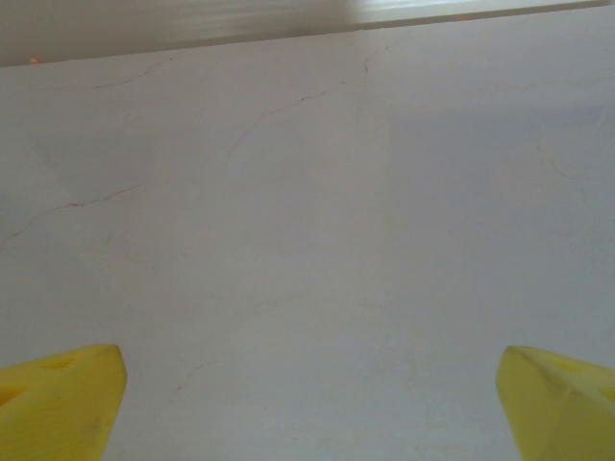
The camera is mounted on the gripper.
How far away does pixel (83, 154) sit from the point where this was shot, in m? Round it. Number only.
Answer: 0.30
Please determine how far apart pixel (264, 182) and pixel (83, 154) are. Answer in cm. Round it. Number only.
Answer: 16
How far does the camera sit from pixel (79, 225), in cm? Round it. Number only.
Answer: 25
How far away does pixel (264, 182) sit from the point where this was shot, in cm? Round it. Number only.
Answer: 25
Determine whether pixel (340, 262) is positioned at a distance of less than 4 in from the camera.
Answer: No.
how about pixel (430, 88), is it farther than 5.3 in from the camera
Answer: Yes.
